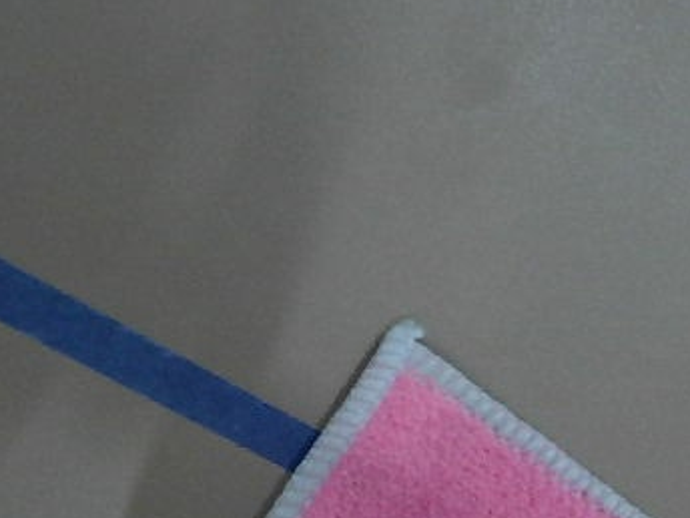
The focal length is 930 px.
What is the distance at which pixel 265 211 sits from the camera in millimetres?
191

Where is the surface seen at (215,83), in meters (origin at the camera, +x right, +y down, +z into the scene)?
(-0.026, -0.035, 0.185)

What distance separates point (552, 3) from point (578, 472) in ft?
0.36

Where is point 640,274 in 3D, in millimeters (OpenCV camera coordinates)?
(71, 3, 226)

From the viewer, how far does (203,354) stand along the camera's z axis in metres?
0.19

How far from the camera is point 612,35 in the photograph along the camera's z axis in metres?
0.22

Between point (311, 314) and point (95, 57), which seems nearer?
point (95, 57)

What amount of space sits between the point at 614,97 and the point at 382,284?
0.07m

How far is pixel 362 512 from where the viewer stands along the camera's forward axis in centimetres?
20.4

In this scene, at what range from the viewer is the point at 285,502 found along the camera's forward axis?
0.648ft

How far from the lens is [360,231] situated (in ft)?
0.65

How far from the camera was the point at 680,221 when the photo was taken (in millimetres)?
229

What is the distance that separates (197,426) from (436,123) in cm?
8.2

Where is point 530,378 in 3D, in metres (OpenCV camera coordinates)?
(0.043, 0.027, 0.217)

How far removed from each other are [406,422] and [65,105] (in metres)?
0.10

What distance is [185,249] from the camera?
0.19 m

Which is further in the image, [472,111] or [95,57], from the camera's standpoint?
[472,111]

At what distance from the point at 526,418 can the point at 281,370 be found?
0.06 metres

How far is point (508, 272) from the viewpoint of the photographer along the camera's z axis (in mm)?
213

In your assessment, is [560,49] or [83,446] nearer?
[83,446]

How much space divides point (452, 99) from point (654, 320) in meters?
0.07
